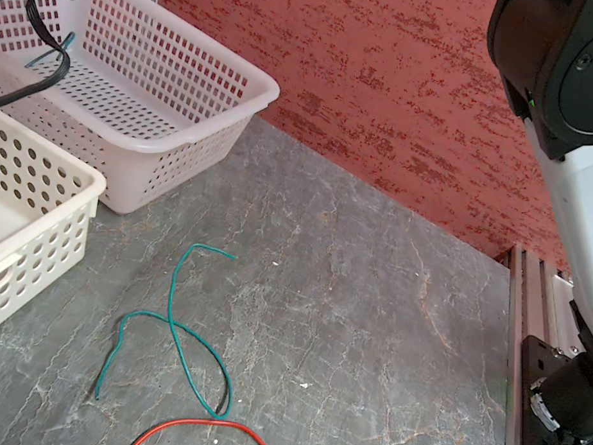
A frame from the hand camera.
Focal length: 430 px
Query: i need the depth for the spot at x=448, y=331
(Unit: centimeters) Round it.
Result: 49 cm.
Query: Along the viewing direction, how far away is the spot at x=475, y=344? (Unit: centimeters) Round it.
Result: 50 cm.
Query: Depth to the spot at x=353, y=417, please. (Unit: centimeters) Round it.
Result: 36 cm.
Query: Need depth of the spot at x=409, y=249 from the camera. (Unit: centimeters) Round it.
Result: 59 cm.
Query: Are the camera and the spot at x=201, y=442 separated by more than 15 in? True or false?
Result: False.
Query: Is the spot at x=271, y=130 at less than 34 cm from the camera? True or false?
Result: False.
